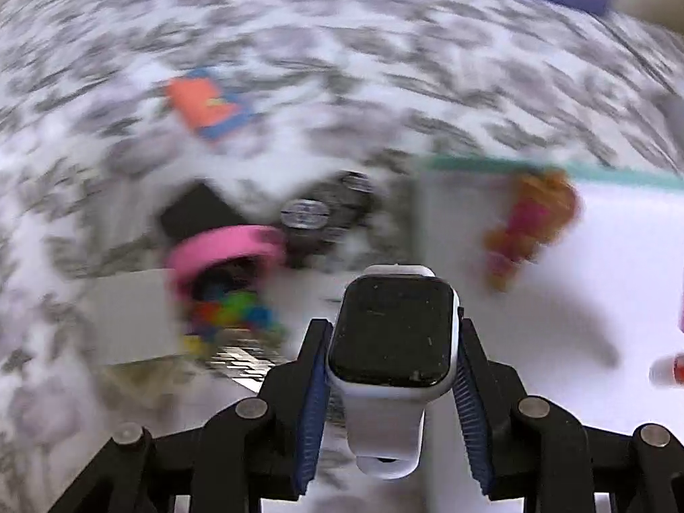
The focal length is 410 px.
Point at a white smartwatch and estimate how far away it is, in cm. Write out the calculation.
Location: (394, 347)
Opposite edges: (328, 366), (453, 376)
Apparent size = √((453 − 328)² + (376 − 366)²) = 125 px
Actual size ≈ 3.1 cm
Depth = focal length × actual size / apparent size = 410 × 3.1 / 125 = 10.2 cm
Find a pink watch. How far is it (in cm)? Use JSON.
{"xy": [207, 250], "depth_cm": 18.7}
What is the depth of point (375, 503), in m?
0.179
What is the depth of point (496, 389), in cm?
8.3
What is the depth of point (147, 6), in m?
0.359
